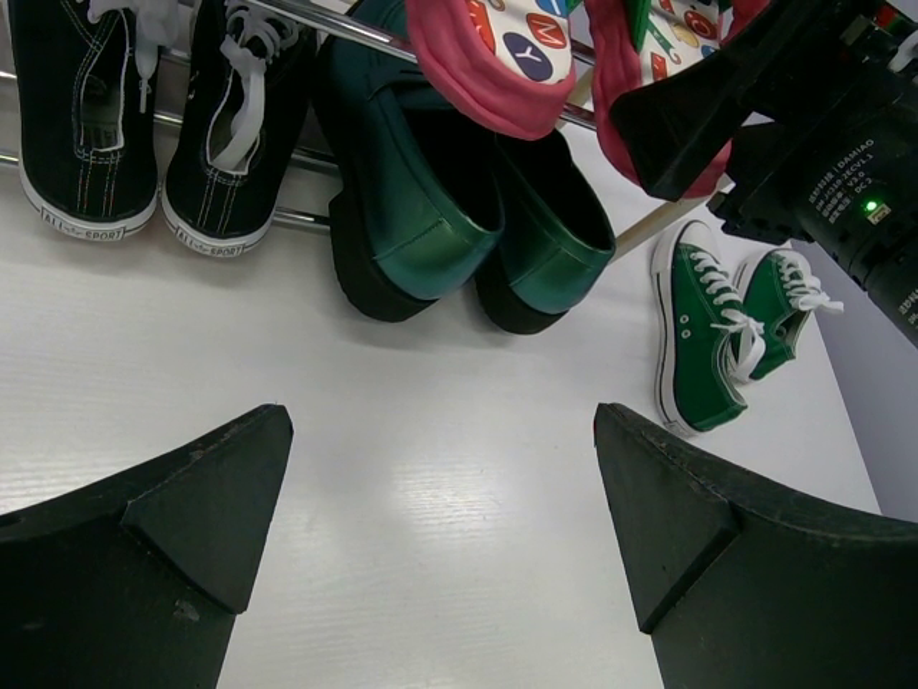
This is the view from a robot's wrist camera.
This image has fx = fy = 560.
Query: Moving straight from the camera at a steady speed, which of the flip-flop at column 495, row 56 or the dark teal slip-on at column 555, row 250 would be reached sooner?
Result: The flip-flop.
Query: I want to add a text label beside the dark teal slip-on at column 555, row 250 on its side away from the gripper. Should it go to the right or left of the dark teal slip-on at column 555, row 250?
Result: Right.
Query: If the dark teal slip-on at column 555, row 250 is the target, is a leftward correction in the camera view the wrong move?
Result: Yes.
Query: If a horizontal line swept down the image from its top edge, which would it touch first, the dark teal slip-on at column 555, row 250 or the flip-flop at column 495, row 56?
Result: The flip-flop.
